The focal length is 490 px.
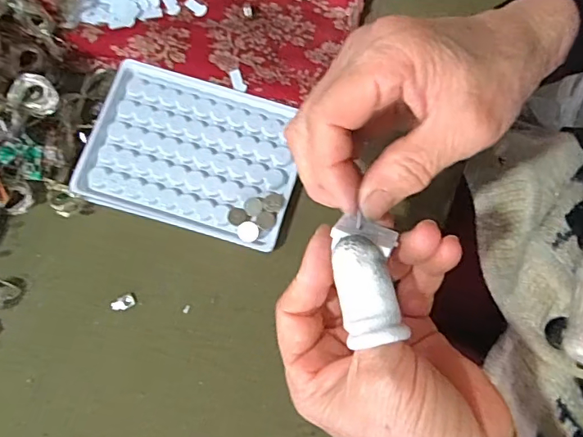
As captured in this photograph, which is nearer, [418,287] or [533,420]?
[418,287]

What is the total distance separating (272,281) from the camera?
298mm

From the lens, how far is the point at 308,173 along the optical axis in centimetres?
22.1

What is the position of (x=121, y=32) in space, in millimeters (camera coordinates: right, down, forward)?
(-118, -130, 342)

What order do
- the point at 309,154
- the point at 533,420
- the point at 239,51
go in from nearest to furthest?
the point at 309,154
the point at 533,420
the point at 239,51

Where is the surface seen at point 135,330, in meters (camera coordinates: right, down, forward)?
(-0.094, 0.067, 0.295)

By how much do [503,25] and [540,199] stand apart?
18.6 cm

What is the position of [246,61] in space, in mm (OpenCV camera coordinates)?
(-31, -107, 335)

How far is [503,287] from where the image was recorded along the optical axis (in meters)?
0.325

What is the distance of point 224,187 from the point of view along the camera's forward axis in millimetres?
305

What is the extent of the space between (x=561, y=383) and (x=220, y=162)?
238 millimetres

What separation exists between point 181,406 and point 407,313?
139mm

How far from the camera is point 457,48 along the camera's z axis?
7.65 inches

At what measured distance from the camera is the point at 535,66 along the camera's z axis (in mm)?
209

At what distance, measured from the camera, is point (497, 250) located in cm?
34.7

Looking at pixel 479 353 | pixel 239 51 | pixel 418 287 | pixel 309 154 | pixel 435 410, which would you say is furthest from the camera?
pixel 479 353

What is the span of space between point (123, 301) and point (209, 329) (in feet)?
0.182

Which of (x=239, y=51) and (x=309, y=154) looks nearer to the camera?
(x=309, y=154)

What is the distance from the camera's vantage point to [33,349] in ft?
0.968

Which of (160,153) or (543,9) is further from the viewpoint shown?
(160,153)

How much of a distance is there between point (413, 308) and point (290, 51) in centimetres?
19.4

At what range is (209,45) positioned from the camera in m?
0.336

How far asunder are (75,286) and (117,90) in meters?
0.128
